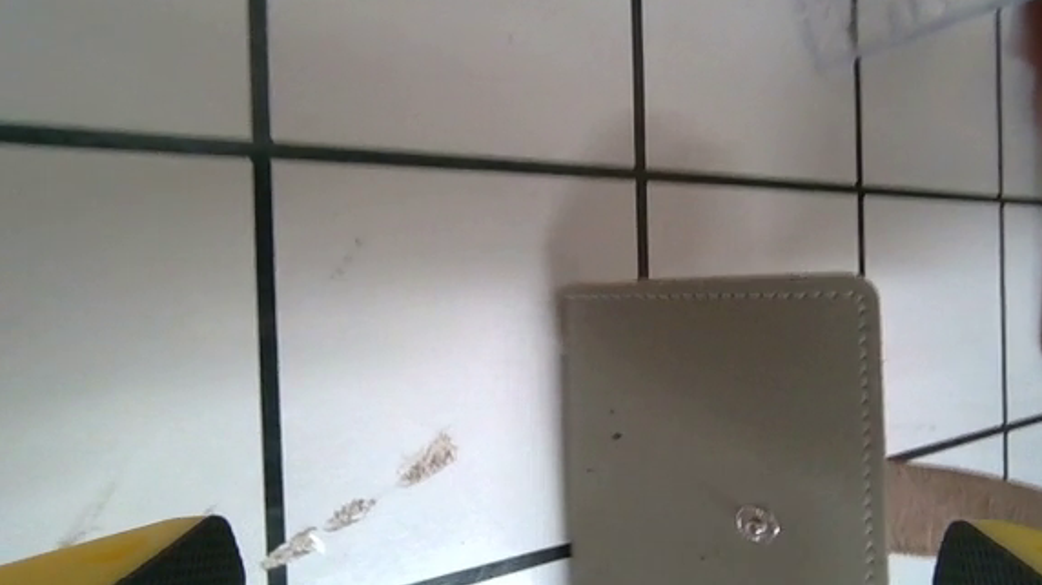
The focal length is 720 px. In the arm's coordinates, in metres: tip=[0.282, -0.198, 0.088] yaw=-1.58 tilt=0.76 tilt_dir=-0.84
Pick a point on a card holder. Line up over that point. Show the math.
Card holder: at (724, 432)
Spot straight below the gripper: (375, 448)
Gap right in the picture ≈ 0.062 m
Gap up in the picture ≈ 0.005 m
Picture right, in the arm's axes = (cos(yaw), sin(yaw)) = (cos(-1.58), sin(-1.58)) = (-0.009, -1.000)
Picture up, in the arm's axes = (-sin(yaw), cos(yaw)) = (1.000, -0.009)
Move = gap right * picture right + gap up * picture up = 0.062 * (-0.009, -1.000) + 0.005 * (1.000, -0.009) = (0.004, -0.062) m
Target = tip + move = (0.282, -0.198) + (0.004, -0.062) = (0.286, -0.260) m
Distance to move = sqrt(0.004^2 + (-0.062)^2) = 0.062 m
Lined up before moving (within 0.02 m)? 0.062 >= 0.02, so no
